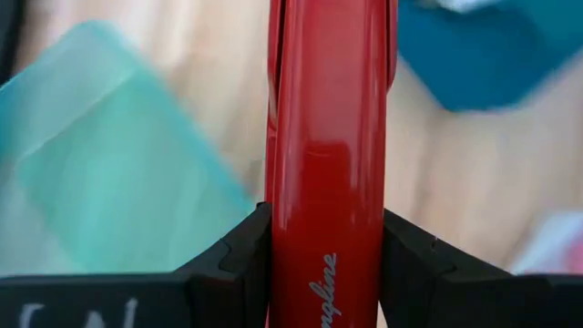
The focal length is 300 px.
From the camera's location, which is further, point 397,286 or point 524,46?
point 524,46

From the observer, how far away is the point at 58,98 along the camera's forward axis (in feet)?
0.90

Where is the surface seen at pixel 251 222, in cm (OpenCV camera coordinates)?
(-1.2, 1.6, 8.7)

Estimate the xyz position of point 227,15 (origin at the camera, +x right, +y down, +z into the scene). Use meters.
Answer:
(-0.062, -0.141, 0.271)

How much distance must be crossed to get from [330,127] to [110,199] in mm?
264

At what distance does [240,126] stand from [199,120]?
1.51 inches

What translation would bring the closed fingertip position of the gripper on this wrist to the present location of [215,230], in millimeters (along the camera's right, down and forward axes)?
(-81, 37, 155)

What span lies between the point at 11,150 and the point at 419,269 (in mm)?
364

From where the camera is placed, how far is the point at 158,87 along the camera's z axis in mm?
272

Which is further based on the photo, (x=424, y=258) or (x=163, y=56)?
(x=163, y=56)

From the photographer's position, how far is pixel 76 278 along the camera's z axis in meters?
0.04

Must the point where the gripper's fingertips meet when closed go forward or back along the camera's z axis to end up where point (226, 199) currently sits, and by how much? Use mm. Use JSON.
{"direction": "forward", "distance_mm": 156}

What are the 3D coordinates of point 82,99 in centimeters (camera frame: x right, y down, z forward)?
(-19.9, -6.3, 27.4)

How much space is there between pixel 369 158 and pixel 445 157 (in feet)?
0.69

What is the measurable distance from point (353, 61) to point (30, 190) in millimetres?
330

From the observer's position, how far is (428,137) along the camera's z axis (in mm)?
259

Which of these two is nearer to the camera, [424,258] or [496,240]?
[424,258]

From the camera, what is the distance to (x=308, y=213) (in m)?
0.08

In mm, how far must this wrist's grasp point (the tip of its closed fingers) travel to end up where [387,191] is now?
167

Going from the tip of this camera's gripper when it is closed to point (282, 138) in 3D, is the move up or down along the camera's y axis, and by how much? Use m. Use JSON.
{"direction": "up", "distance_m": 0.027}

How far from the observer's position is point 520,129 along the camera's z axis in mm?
256

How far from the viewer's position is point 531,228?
9.95 inches

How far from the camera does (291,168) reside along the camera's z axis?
0.264 ft

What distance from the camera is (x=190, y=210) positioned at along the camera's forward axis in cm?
26.6

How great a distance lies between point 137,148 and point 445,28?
0.980ft
